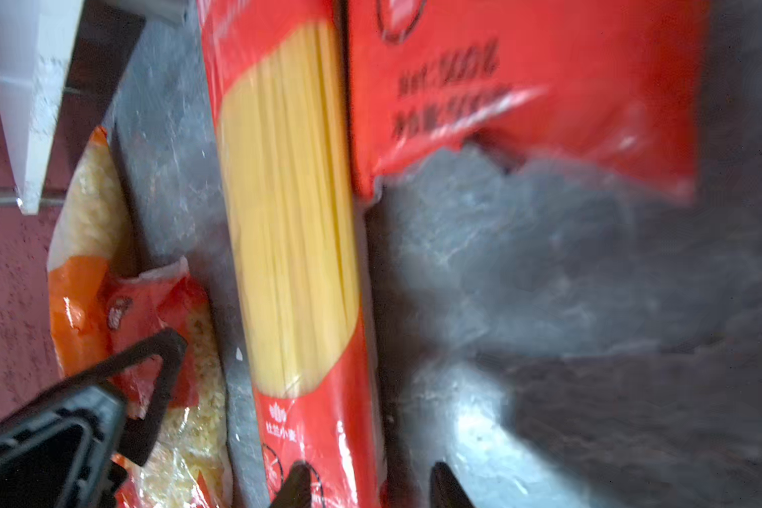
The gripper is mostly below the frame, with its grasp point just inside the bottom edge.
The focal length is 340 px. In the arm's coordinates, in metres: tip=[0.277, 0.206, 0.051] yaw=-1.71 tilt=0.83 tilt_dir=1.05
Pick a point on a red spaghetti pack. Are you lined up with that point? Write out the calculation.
Red spaghetti pack: pixel (570, 78)
Spot straight below the gripper: (436, 429)
Gap right in the picture ≈ 0.040 m
Gap up in the picture ≈ 0.089 m
Picture right, in the arm's axes = (cos(yaw), sin(yaw)) = (cos(-1.71), sin(-1.71)) = (-0.139, -0.990)
Picture up, in the arm's axes = (-sin(yaw), cos(yaw)) = (0.990, -0.139)
Move = gap right * picture right + gap up * picture up = 0.040 * (-0.139, -0.990) + 0.089 * (0.990, -0.139) = (0.083, -0.052) m
Goal = tip + move = (0.277, 0.206) + (0.083, -0.052) = (0.360, 0.154) m
Distance to move = sqrt(0.083^2 + (-0.052)^2) = 0.098 m
Lined up (within 0.02 m)? 0.098 >= 0.02, so no
